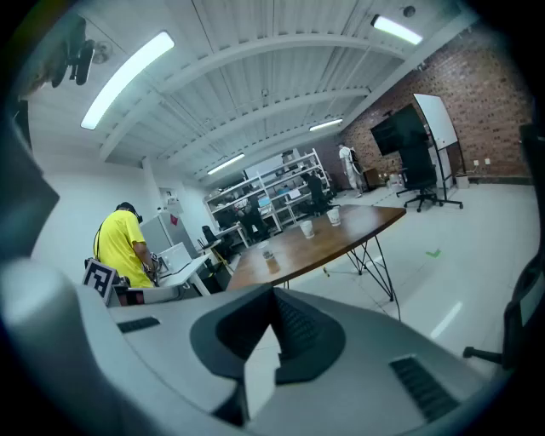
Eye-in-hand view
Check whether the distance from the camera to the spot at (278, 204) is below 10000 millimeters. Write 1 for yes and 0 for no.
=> 1
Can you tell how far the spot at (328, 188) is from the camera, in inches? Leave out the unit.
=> 145.3
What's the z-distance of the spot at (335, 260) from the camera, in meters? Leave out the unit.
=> 1.481
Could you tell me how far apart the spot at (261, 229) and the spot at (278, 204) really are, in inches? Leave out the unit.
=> 73.9
